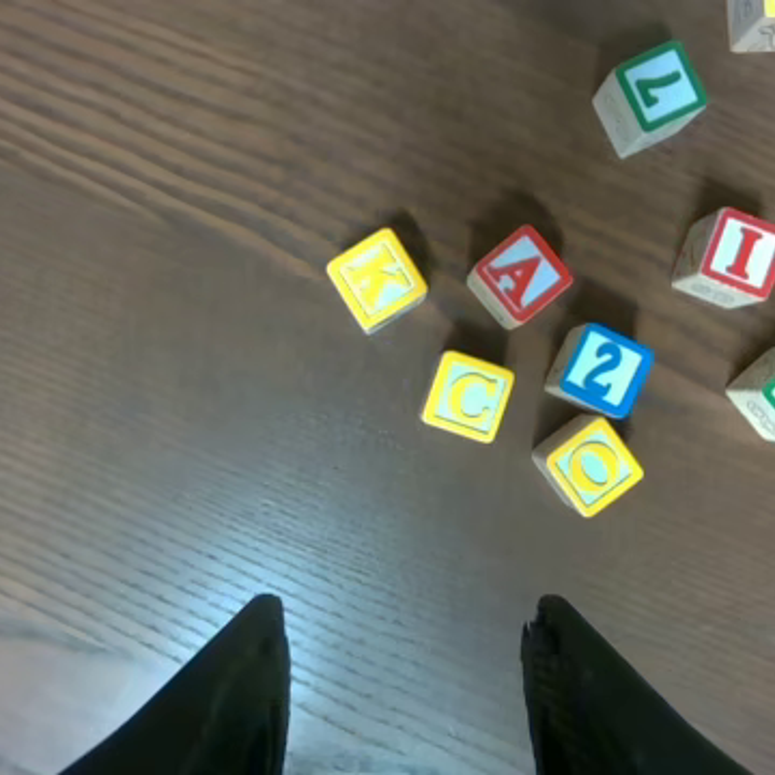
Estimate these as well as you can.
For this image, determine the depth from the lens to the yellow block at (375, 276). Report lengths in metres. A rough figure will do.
The yellow block at (375, 276) has a depth from the camera of 0.27 m.

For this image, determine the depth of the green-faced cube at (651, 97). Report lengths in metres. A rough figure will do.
The green-faced cube at (651, 97) has a depth from the camera of 0.28 m.

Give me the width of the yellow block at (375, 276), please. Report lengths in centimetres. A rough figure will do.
The yellow block at (375, 276) measures 3 cm across.

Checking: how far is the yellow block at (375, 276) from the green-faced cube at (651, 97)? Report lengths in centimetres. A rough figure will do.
The yellow block at (375, 276) and the green-faced cube at (651, 97) sit about 13 cm from each other.

